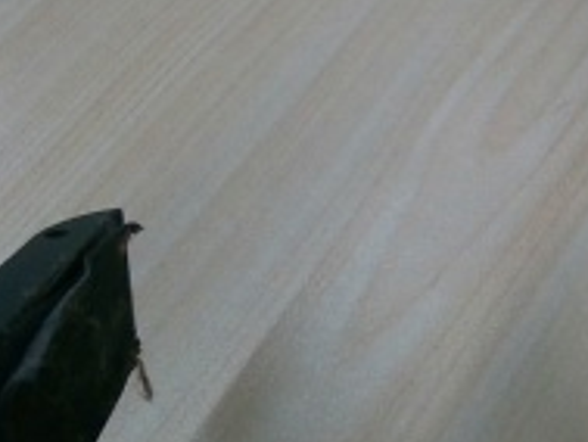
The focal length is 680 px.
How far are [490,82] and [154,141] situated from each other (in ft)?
0.250

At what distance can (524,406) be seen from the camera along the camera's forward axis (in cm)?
11.3

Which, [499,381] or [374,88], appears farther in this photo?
[374,88]

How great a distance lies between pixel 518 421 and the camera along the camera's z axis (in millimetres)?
112

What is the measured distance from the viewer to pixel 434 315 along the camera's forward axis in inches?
4.84

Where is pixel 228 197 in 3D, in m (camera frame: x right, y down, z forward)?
(-0.013, -0.005, 0.143)

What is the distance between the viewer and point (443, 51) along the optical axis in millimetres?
152

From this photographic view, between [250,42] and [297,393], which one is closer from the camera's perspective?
[297,393]

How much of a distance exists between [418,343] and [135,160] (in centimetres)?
7.5

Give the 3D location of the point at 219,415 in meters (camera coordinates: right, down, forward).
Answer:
(-0.013, 0.034, 0.122)

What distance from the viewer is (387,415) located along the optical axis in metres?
0.116

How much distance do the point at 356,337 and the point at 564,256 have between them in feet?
0.137

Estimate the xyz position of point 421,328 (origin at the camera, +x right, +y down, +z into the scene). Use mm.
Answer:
(23, 19, 122)

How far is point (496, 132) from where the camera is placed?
0.457 ft

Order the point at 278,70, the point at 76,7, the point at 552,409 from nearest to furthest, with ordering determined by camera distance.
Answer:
the point at 552,409 → the point at 278,70 → the point at 76,7

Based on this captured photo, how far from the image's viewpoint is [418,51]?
153 millimetres

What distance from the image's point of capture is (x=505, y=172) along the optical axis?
134mm

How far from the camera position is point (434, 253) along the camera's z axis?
12.9cm

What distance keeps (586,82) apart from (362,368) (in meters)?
0.078

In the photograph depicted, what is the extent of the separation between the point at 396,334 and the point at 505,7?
84 mm

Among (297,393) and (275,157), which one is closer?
(297,393)

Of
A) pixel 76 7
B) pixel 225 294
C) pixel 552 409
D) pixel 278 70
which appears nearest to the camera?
pixel 552 409

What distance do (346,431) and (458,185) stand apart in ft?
0.173
